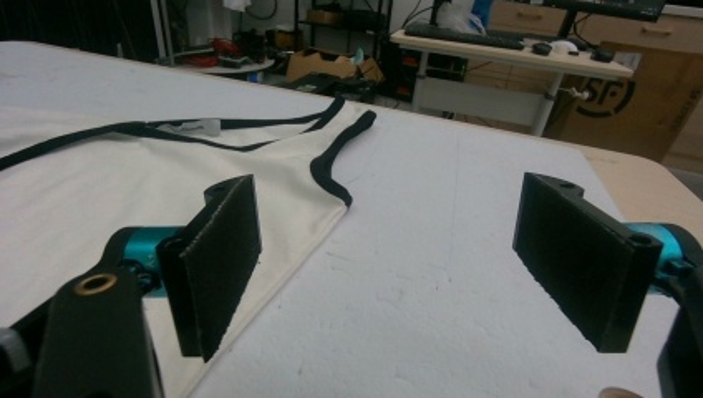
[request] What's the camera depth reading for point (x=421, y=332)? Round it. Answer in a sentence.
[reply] It's roughly 16 centimeters from the lens.
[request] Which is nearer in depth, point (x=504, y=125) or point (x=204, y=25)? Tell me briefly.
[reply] Going with point (x=504, y=125).
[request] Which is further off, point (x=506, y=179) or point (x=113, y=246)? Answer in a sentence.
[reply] It would be point (x=506, y=179).
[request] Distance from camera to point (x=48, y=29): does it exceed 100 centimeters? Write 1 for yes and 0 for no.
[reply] 1
